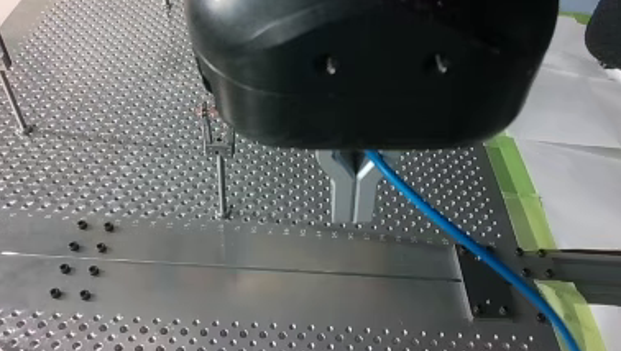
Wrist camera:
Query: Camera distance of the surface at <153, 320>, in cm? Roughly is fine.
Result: 52 cm.
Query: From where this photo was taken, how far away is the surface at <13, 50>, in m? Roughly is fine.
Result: 0.80 m.
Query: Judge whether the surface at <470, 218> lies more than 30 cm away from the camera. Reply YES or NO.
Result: YES.
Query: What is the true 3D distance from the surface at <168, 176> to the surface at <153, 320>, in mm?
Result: 203 mm.
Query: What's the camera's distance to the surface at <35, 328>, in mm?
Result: 498 mm.
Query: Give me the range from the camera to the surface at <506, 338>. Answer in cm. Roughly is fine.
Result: 54 cm.
